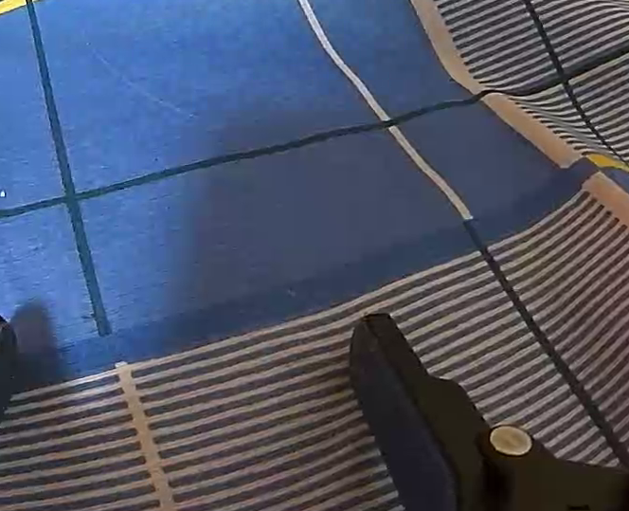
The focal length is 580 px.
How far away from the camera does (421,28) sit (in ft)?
0.65

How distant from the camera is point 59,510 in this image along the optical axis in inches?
3.81

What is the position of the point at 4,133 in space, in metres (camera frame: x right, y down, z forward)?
(-0.091, -0.035, 0.153)

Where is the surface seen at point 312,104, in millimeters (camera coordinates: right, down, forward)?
(0, -46, 177)

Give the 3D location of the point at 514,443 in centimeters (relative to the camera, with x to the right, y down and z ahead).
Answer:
(3.1, 2.9, 8.2)

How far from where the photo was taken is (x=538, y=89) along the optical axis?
197 mm

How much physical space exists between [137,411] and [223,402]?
0.057ft

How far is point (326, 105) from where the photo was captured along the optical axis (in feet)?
0.58

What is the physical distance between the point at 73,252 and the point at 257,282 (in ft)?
0.15

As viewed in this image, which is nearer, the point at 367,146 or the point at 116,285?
the point at 116,285

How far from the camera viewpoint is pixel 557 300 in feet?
0.47

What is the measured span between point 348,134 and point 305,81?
0.087ft

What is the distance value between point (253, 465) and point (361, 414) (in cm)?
2.5

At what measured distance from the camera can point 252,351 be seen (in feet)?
0.41

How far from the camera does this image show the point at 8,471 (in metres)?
0.10

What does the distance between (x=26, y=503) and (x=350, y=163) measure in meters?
0.12

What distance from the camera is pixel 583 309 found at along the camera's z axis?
140 millimetres

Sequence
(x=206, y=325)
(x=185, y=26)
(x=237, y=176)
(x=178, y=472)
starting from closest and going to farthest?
(x=178, y=472) → (x=206, y=325) → (x=237, y=176) → (x=185, y=26)

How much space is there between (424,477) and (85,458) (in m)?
0.06

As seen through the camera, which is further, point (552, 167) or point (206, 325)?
point (552, 167)

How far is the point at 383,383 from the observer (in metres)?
0.10

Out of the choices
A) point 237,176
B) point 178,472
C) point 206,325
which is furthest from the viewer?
point 237,176

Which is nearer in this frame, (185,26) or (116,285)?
(116,285)
